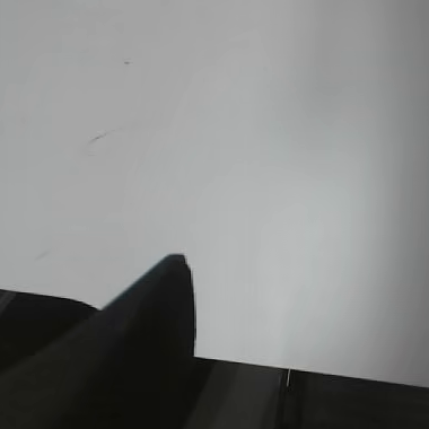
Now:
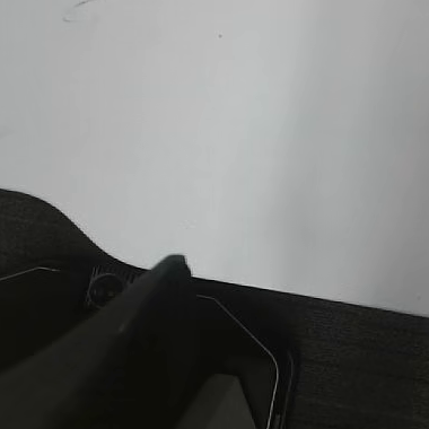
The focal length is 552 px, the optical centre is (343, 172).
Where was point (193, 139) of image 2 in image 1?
[208, 250]
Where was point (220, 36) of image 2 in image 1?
[224, 160]
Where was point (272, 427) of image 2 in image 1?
hidden
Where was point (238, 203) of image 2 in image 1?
[249, 301]
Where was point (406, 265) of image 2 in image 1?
[387, 345]
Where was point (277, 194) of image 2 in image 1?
[279, 292]
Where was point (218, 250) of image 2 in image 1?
[235, 338]
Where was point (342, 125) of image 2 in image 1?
[331, 233]
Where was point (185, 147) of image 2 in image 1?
[202, 257]
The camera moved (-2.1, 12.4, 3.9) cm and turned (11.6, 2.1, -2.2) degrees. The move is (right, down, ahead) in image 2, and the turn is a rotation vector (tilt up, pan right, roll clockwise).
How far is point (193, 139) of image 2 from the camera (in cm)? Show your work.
Same point in image 1: (208, 250)
Lens distortion: small
Corrected for the turn = (208, 250) rotated by (-11.6, -2.1, 2.2) degrees = (174, 364)
Disparity in y = 364 - 139 = 225 px
Pixels from centre = 364 - 172 = 192 px
Depth = (focal length × move down - pixels from centre × move ahead) / disparity = (552 × 12.4 - 192 × 3.9) / 225 = (6844.8 - 748.8) / 225 = 6096 / 225 = 27.1 cm
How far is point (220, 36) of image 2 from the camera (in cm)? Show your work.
Same point in image 1: (224, 160)
Lens distortion: small
Corrected for the turn = (224, 160) rotated by (-11.6, -2.1, 2.2) degrees = (199, 268)
Disparity in y = 268 - 36 = 232 px
Pixels from centre = 268 - 172 = 96 px
Depth = (focal length × move down - pixels from centre × move ahead) / disparity = (552 × 12.4 - 96 × 3.9) / 232 = (6844.8 - 374.4) / 232 = 6470.4 / 232 = 27.9 cm
